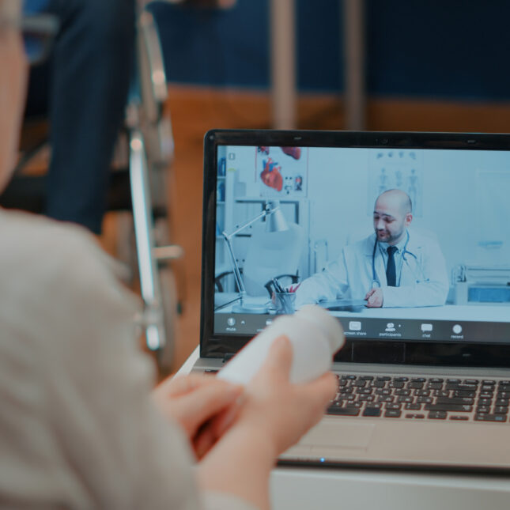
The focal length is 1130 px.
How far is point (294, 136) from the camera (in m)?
1.158
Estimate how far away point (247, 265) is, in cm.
114.8
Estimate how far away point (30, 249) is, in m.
0.651
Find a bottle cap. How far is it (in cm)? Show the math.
Location: (324, 324)
Endpoints: (304, 305), (343, 343)
Size in the image = sqrt((343 - 304)^2 + (343 - 305)^2) = 54 px
Real size ≈ 4.1 cm
Depth = focal length * real size / size in the image = 1130 * 4.1 / 54 = 85.8 cm
